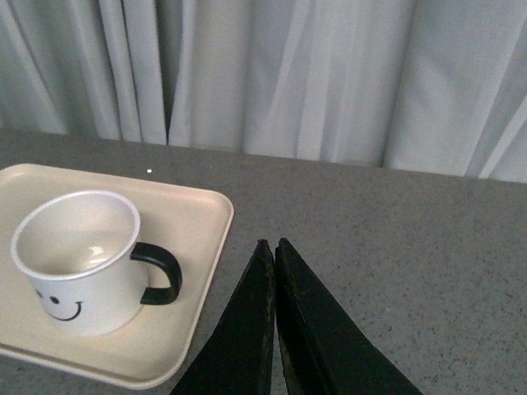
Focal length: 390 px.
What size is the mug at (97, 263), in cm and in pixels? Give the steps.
True size ≈ 11.8 cm
Endpoints: (55, 198), (132, 318)
Size in the image = √((132 - 55)² + (318 - 198)²) = 143 px
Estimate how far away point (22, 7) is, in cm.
49.0
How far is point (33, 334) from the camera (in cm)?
32.0
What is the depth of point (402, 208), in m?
0.45
